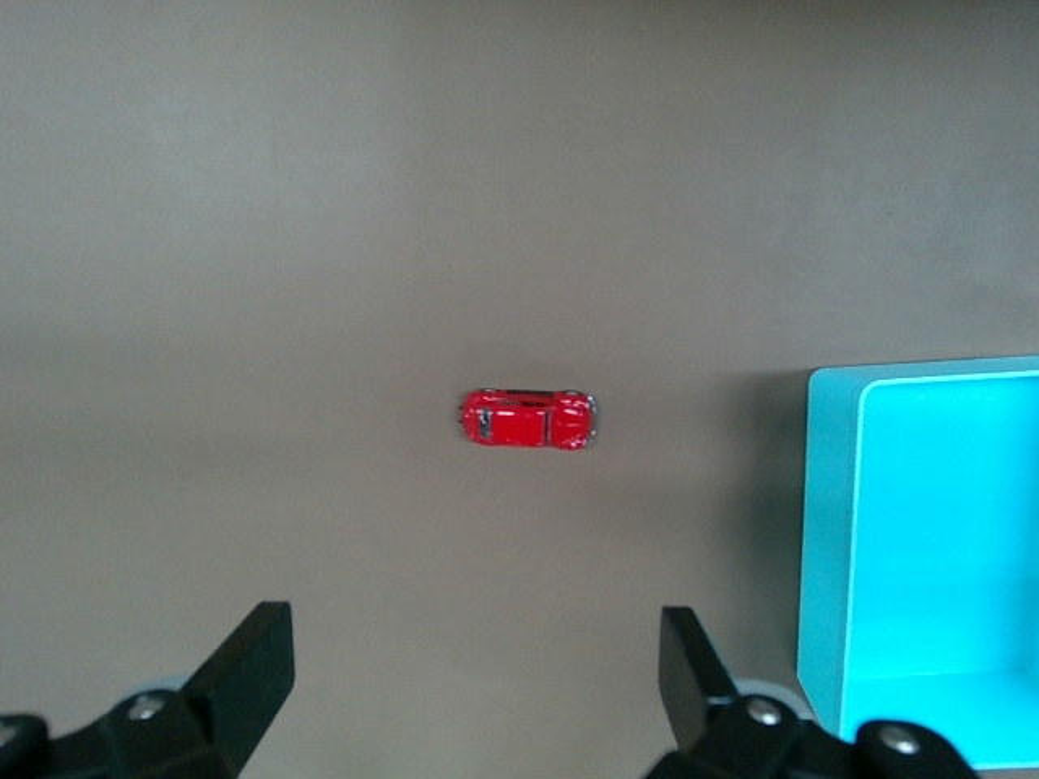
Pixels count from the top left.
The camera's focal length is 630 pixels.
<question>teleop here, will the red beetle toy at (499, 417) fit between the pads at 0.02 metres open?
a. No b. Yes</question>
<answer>a</answer>
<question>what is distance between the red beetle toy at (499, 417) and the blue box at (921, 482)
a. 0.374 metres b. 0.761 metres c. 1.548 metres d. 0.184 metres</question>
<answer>a</answer>
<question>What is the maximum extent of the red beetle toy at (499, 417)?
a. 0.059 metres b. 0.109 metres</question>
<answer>b</answer>
